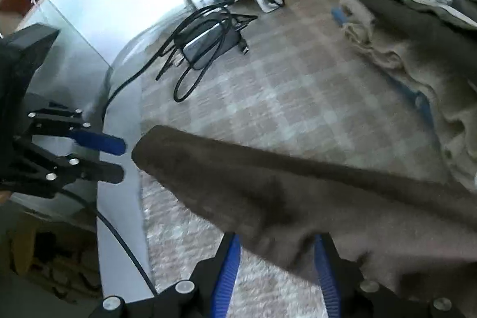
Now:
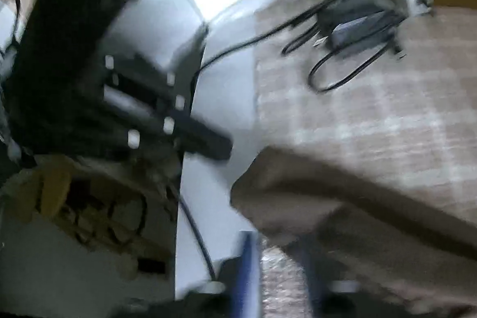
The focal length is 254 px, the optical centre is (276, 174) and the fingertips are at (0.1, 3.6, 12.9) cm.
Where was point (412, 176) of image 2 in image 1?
[249, 144]
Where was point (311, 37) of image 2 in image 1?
[173, 59]
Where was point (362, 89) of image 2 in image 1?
[212, 88]
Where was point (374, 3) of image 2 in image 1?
[213, 17]
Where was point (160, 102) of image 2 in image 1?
[73, 128]
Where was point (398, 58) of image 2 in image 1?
[244, 54]
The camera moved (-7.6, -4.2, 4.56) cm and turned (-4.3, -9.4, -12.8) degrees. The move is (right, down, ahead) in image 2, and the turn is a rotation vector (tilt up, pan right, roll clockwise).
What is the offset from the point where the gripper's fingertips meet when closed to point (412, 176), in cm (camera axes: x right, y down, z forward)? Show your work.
Same point in image 1: (249, 144)
Lens distortion: too large to triangulate
Depth by eye ~ 15.9 cm
Right of the camera ~ 9.5 cm
Down from the camera ~ 0.2 cm
Offset = (right, down, depth) - fingertips = (9.5, 0.2, 15.9) - (0.1, 3.6, 12.9) = (9.4, -3.4, 3.0) cm
Between the fingers? no
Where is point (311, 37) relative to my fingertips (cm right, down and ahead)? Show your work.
Same point in image 1: (173, 59)
Lens distortion: too large to triangulate
Depth by eye ~ 23.2 cm
Right of the camera ~ 3.6 cm
Down from the camera ~ -14.0 cm
Offset = (right, down, depth) - fingertips = (3.6, -14.0, 23.2) - (0.1, 3.6, 12.9) = (3.5, -17.6, 10.3) cm
Between the fingers? no
